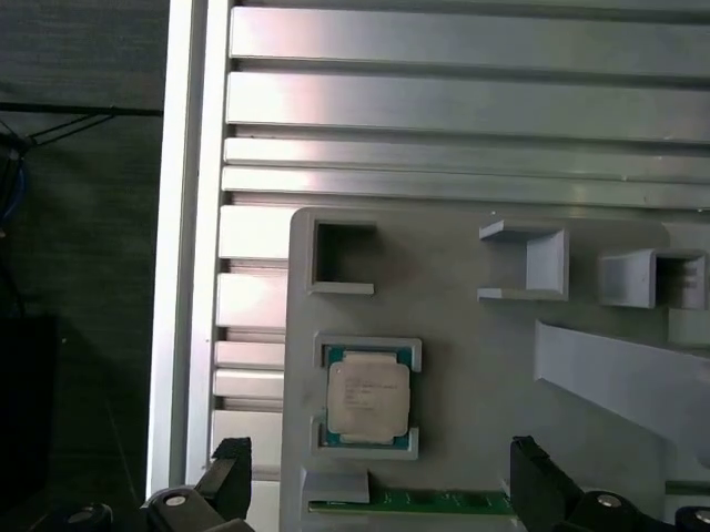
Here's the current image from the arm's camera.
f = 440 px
### What distance separates the surface at (21, 92) from the camera? No need to be exact. Write numbers in words.
one hundred fourteen centimetres

### What distance separates the surface at (334, 106) from the camera? No need to be exact. Write numbers in words.
twenty-six centimetres

### What distance separates the surface at (373, 335) from the camera? No need to be exact. Write numbers in words.
twenty-five centimetres

